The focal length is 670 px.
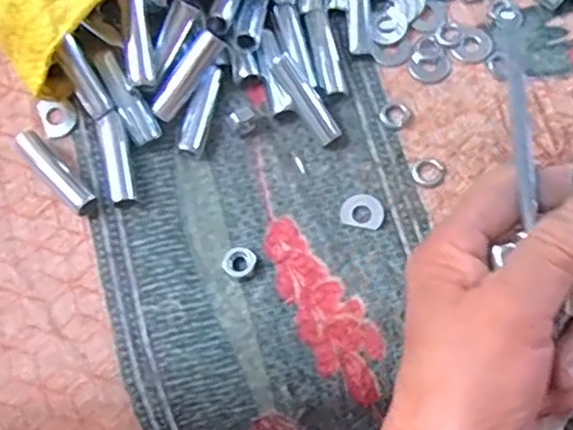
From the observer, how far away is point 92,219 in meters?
0.287

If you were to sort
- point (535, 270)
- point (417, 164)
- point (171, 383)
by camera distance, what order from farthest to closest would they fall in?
point (417, 164)
point (171, 383)
point (535, 270)

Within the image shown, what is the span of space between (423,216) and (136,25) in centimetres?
14.6

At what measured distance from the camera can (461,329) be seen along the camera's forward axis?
0.703ft

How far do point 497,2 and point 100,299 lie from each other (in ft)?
0.750

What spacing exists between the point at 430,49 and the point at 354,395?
6.37 inches

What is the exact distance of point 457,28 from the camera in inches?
12.59

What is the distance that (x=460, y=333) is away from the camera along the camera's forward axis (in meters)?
0.214

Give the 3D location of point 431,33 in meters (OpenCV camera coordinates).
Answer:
(0.068, -0.085, 0.319)

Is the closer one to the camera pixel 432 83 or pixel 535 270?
pixel 535 270

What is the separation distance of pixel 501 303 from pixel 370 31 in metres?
0.154

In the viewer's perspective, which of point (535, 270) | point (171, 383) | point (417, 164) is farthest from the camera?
point (417, 164)

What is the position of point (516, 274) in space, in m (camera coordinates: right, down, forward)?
(0.076, 0.020, 0.221)

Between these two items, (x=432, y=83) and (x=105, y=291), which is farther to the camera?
(x=432, y=83)

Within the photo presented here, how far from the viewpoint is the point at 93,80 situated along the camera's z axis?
0.947 ft

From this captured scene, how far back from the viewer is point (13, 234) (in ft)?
0.920

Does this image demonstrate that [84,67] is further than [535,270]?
Yes

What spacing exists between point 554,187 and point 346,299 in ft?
0.300

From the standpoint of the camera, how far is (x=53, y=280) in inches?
10.84

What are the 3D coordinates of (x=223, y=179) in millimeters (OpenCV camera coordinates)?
(-28, -16, 296)

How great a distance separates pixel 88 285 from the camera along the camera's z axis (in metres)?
0.276

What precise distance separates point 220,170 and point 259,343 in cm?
7.8

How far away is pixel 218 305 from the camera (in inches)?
10.90
